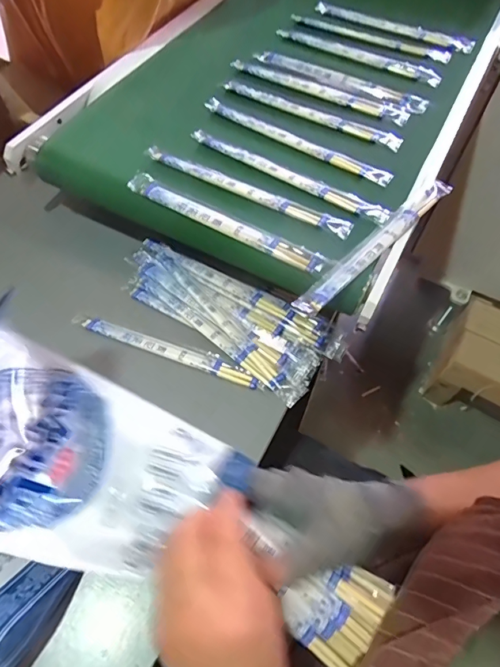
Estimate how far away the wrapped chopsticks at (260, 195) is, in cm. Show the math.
Opposite edges: (146, 154), (350, 233)
Actual span ≈ 22.0 cm
Apparent span = sqrt((350 - 146)^2 + (233 - 154)^2) = 219 px
Focal length ≈ 440 px
Depth = focal length * actual span / apparent span = 440 * 22.0 / 219 = 44.2 cm
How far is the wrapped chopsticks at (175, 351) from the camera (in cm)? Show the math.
Opposite edges: (76, 316), (257, 381)
Actual span ≈ 19.8 cm
Apparent span = sqrt((257 - 76)^2 + (381 - 316)^2) = 192 px
Depth = focal length * actual span / apparent span = 440 * 19.8 / 192 = 45.4 cm
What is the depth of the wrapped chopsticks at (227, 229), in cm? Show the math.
Opposite edges: (132, 180), (325, 269)
Actual span ≈ 20.6 cm
Apparent span = sqrt((325 - 132)^2 + (269 - 180)^2) = 213 px
Depth = focal length * actual span / apparent span = 440 * 20.6 / 213 = 42.6 cm
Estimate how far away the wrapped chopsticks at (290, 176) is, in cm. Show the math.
Opposite edges: (192, 133), (386, 218)
Actual span ≈ 22.0 cm
Apparent span = sqrt((386 - 192)^2 + (218 - 133)^2) = 212 px
Depth = focal length * actual span / apparent span = 440 * 22.0 / 212 = 45.7 cm
